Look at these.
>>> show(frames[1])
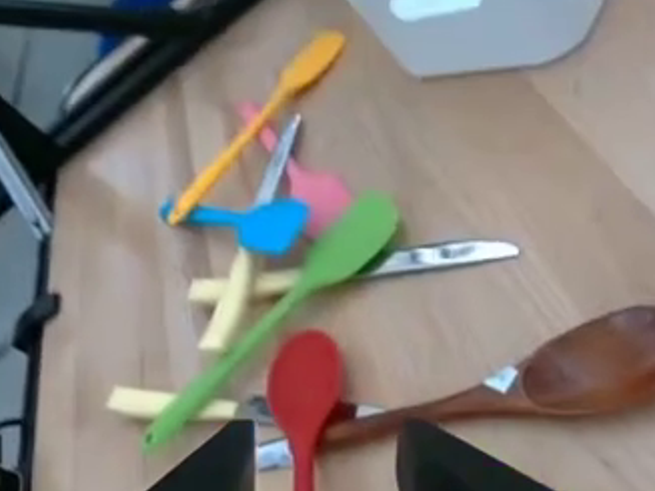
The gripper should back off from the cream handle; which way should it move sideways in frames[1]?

Right.

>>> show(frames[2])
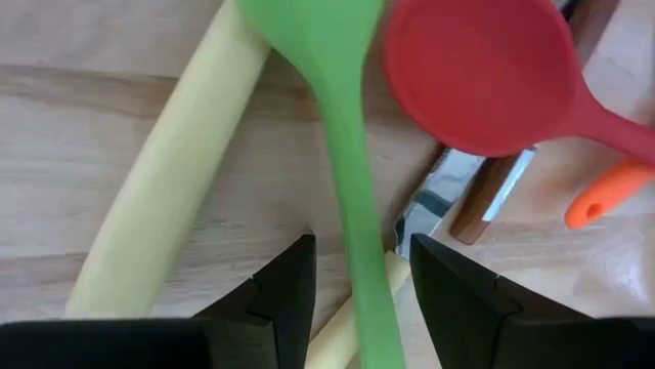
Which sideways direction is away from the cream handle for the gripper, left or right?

Right.

